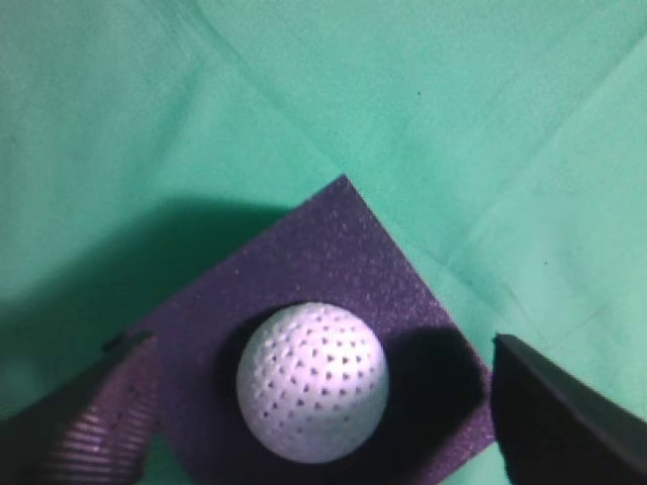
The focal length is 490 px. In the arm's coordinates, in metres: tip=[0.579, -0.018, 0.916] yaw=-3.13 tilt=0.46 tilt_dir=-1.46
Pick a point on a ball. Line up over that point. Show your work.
Ball: at (313, 382)
Going straight down, the gripper lands at: (321, 325)
Error right in the image ~ -0.002 m
Error up in the image ~ -0.014 m
Image right, in the arm's axes = (cos(yaw), sin(yaw)) = (cos(-3.13), sin(-3.13)) = (-1.000, -0.012)
Image up, in the arm's axes = (-sin(yaw), cos(yaw)) = (0.012, -1.000)
Move = error right * image right + error up * image up = -0.002 * (-1.000, -0.012) + (-0.014) * (0.012, -1.000) = (0.002, 0.014) m
Target = tip + move = (0.579, -0.018) + (0.002, 0.014) = (0.581, -0.004) m
Distance to move = sqrt(0.002**2 + 0.014**2) = 0.014 m
Lined up to begin with (within 0.02 m)? 0.014 < 0.02, so yes
